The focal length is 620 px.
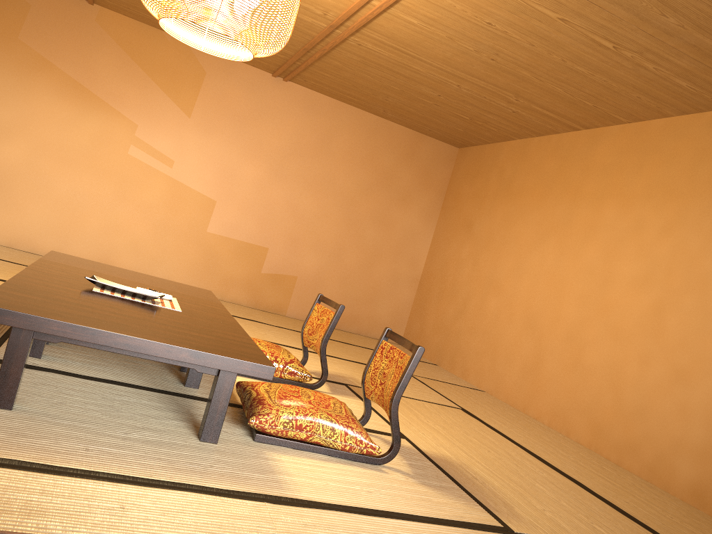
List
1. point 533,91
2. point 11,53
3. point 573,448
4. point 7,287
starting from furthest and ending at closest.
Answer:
point 11,53, point 533,91, point 573,448, point 7,287

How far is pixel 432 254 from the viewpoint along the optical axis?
24.3 ft

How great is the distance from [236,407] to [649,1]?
287cm

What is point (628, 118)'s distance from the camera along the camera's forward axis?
4832mm

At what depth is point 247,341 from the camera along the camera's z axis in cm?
265

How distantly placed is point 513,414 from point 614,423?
0.87 metres

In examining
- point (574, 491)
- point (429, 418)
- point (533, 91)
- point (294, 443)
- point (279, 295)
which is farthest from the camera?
point (279, 295)

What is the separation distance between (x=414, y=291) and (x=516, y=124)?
2.47 metres

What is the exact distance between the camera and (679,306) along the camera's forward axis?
4.06 meters

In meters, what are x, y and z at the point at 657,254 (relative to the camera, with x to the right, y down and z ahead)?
(2.12, -0.17, 4.33)

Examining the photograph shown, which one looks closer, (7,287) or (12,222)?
(7,287)

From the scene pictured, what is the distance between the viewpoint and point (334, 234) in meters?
7.09

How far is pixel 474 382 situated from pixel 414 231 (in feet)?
7.23

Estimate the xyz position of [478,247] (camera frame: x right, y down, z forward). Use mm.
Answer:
(1289, -332, 6513)

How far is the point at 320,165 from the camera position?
6.93 m

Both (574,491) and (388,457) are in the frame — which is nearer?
(388,457)

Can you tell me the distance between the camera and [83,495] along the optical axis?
1664mm

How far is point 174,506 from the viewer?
1.75 meters

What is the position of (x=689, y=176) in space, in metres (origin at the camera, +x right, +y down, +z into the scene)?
(2.30, -0.71, 4.26)

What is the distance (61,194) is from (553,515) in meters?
5.40

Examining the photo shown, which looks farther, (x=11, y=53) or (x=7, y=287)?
(x=11, y=53)

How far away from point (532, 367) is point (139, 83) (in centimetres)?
467

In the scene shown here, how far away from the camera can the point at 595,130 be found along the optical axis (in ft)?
17.3
